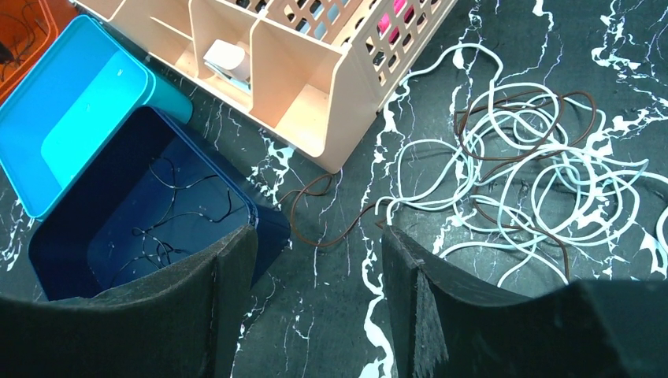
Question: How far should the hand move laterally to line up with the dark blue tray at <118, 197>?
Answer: left: 220 mm

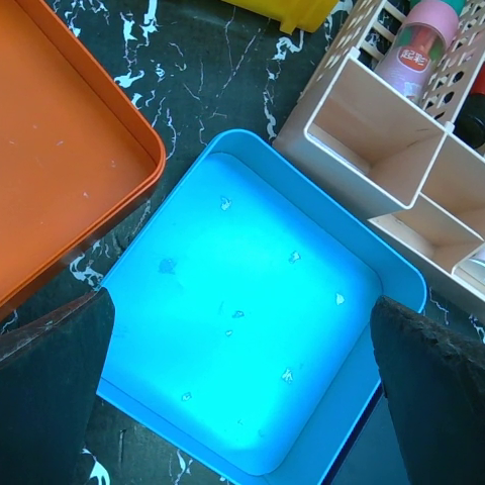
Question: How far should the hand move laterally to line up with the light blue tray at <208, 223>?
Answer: left: 24 mm

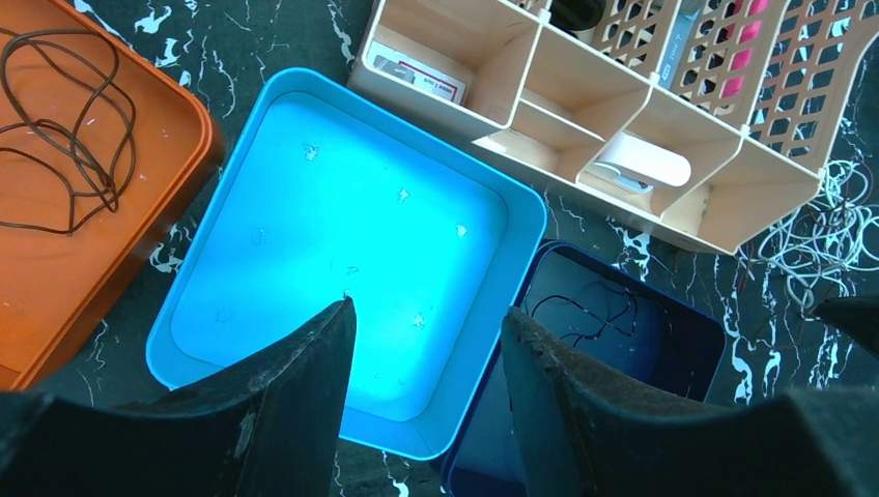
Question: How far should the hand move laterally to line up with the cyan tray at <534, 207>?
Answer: right: 69 mm

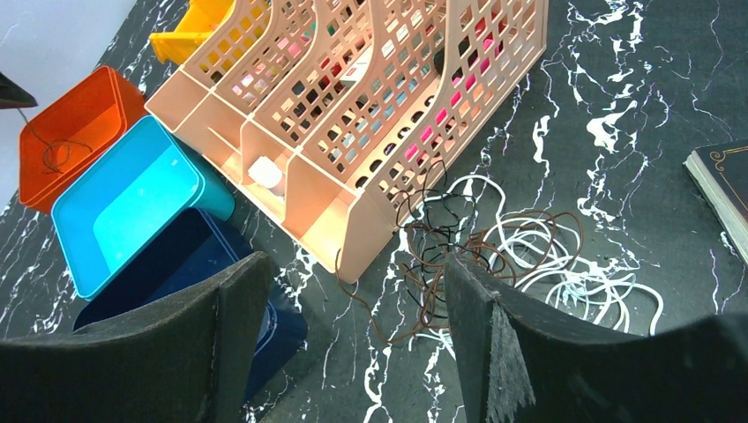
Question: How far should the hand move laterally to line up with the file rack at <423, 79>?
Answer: right: 65 mm

